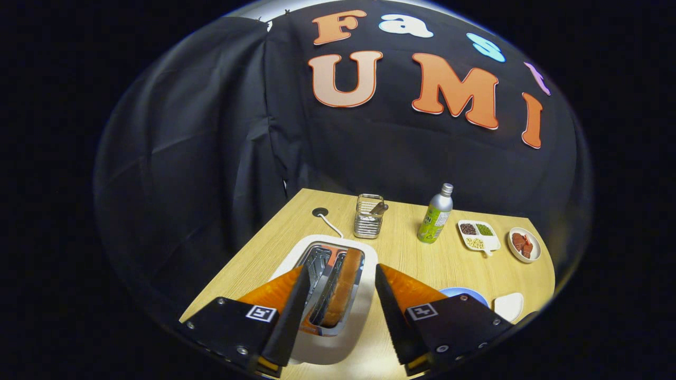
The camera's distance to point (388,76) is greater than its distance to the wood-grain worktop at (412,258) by 8.4cm.
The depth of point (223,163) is 58.3cm.
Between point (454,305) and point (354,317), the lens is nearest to point (454,305).
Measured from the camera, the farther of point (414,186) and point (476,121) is point (414,186).
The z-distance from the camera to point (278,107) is 67.5cm.
